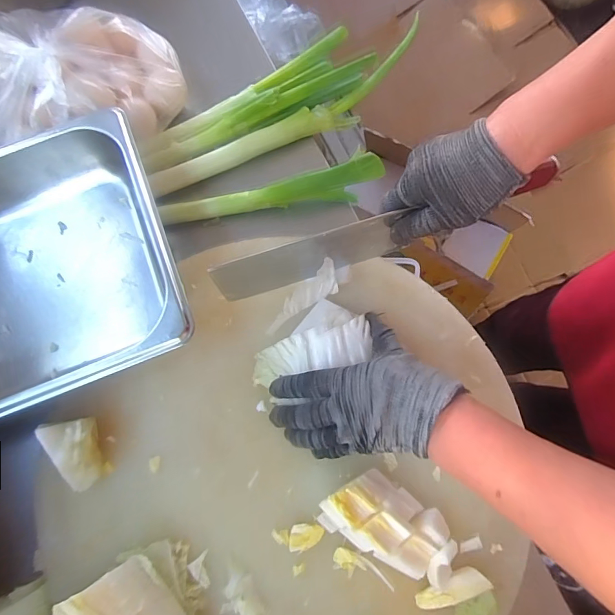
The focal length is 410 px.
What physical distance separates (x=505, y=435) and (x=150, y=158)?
0.460 m

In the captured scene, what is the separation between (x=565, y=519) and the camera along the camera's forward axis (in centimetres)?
25.2

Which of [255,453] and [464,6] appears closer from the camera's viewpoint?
[255,453]

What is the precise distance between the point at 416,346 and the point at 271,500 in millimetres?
205

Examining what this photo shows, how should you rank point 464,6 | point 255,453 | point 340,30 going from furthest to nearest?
point 464,6, point 340,30, point 255,453

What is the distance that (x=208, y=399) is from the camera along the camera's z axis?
0.415m

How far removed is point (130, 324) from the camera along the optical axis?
423 mm

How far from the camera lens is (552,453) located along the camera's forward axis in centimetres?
28.1

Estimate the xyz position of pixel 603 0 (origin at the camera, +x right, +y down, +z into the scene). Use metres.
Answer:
(0.898, -0.931, 1.250)

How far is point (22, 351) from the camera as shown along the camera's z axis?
0.428 metres

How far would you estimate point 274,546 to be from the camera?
14.94 inches

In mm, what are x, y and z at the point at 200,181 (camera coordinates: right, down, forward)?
(-126, -149, 487)

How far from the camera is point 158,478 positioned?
1.295 ft

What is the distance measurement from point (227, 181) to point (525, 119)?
12.62 inches

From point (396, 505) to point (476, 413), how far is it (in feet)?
0.388

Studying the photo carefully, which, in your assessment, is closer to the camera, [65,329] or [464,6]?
[65,329]

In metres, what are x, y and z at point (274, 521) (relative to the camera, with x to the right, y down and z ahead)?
(-0.031, 0.200, 0.385)

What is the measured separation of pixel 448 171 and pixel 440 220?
3.9 centimetres

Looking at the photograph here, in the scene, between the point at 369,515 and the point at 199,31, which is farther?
the point at 199,31

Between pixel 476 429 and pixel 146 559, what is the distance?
11.83 inches

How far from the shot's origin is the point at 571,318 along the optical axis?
1.825ft

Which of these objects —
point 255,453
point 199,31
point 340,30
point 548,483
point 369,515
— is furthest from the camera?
point 199,31

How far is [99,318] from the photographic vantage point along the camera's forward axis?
0.429 meters
